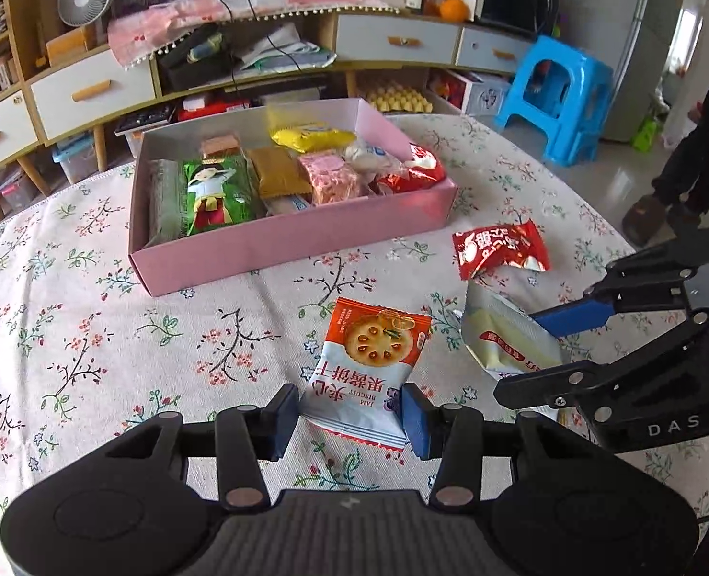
can see the pink box: Yes.
can see the floral tablecloth: Yes.
orange-and-white jam biscuit packet pixel: (x=366, y=367)
